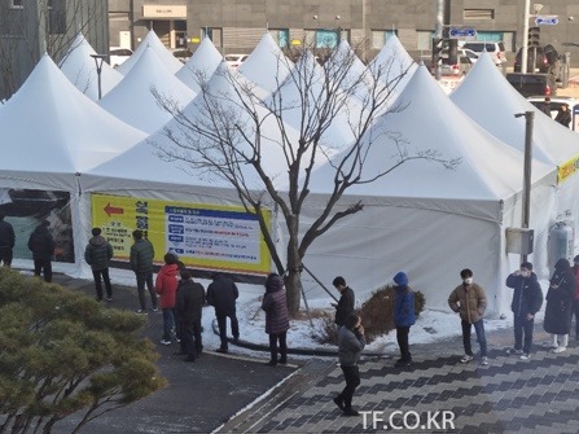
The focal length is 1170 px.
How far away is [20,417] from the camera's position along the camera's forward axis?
8.75 metres

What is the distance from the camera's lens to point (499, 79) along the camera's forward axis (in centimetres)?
2254

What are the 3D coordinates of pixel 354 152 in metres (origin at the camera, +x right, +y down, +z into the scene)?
(1.00, -1.00, 18.10)

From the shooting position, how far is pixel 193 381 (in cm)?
1489

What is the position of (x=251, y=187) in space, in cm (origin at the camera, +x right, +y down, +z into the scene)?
(-59, -47, 1832)

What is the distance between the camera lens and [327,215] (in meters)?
17.0

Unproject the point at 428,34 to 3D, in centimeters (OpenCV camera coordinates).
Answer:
(702, -925, 5895)

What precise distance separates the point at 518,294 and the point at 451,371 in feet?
4.74

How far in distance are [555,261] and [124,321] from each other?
1158 centimetres

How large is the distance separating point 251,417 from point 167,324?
10.4ft

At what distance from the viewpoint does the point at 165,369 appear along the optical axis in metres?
15.3

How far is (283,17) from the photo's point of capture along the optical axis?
61638 mm

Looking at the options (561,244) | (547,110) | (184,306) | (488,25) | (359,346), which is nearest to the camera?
(359,346)

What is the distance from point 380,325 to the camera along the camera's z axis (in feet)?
53.7

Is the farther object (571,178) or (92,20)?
(92,20)

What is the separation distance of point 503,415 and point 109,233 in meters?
8.45

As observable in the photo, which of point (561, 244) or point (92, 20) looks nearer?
point (561, 244)

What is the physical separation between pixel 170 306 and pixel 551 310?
5201 mm

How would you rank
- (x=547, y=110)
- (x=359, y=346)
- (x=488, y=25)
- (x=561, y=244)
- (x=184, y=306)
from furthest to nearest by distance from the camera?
(x=488, y=25)
(x=547, y=110)
(x=561, y=244)
(x=184, y=306)
(x=359, y=346)

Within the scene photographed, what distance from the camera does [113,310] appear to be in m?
9.61

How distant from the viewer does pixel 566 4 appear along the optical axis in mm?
57086

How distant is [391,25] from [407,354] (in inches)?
1798

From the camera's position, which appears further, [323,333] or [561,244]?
[561,244]
